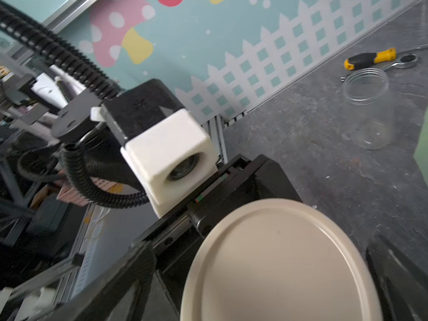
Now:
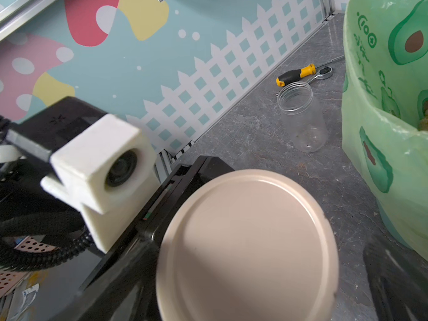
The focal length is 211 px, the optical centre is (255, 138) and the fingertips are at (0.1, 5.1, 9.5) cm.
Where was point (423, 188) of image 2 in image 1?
out of view
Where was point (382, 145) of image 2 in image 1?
out of view
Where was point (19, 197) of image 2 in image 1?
[109, 145]
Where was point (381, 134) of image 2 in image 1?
out of view
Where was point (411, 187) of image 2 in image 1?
out of view
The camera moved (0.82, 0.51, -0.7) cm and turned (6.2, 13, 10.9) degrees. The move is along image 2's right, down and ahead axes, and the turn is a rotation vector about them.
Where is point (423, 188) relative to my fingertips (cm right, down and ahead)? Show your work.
Match in image 1: out of view, so can't triangulate
Depth: about 13.0 cm
Right of the camera: about 10.4 cm
Down from the camera: about 2.9 cm
From the fingertips = (right, down, depth) - fingertips = (10.4, 2.9, 13.0) - (0.1, 5.1, 9.5) = (10.3, -2.2, 3.5) cm
Would the fingertips close on that exact spot? no
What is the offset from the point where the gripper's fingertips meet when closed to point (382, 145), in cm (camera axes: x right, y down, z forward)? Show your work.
Match in image 1: out of view, so can't triangulate
Depth: about 13.2 cm
Right of the camera = (x - centre x) * depth / focal length = (382 - 255) * 13.2 / 211 = 7.9 cm
Down from the camera = (y - centre y) * depth / focal length = (145 - 138) * 13.2 / 211 = 0.4 cm
From the fingertips = (right, down, depth) - fingertips = (7.9, 0.4, 13.2) - (0.1, 5.1, 9.5) = (7.8, -4.7, 3.7) cm
Would the fingertips close on that exact spot? no
